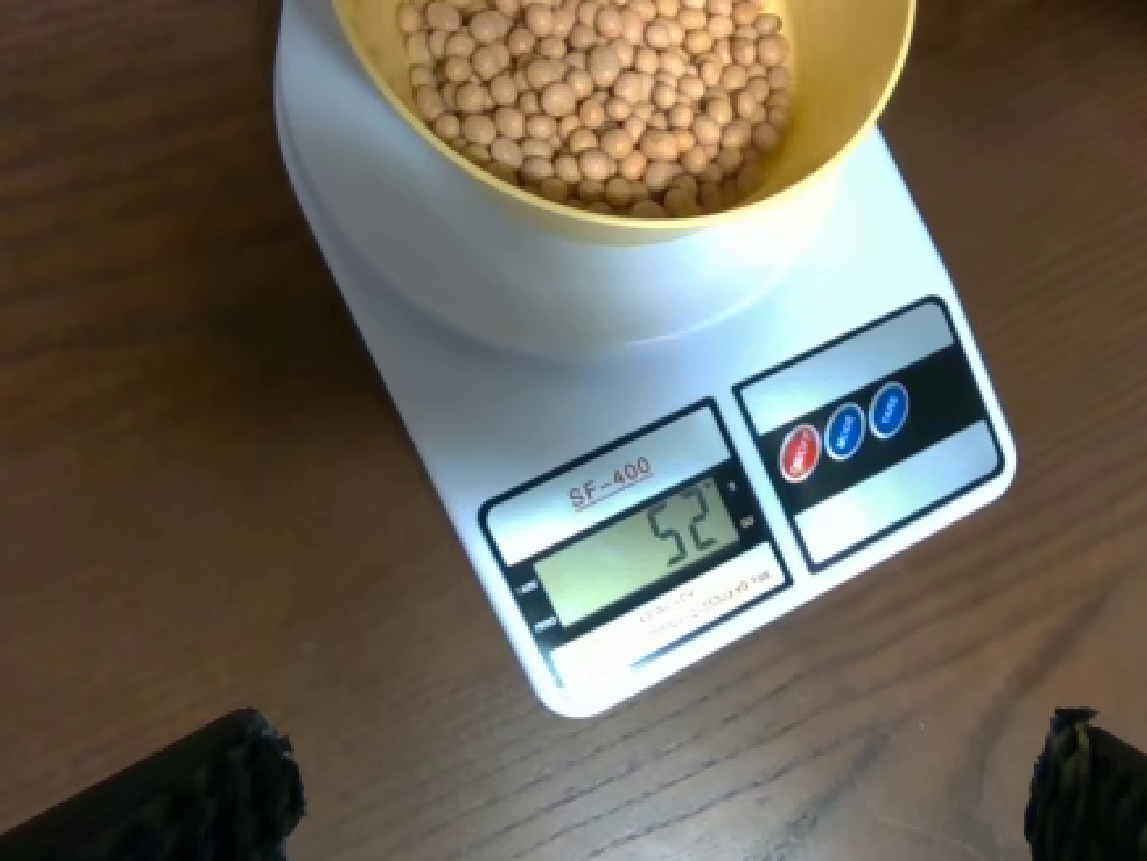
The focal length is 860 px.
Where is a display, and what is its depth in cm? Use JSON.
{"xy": [681, 526], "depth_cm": 22.6}
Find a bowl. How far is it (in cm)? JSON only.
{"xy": [843, 64], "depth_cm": 19.5}
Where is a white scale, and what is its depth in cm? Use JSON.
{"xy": [694, 463], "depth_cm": 22.5}
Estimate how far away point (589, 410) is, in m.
0.219
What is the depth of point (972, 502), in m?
0.245
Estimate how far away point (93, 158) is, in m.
0.223
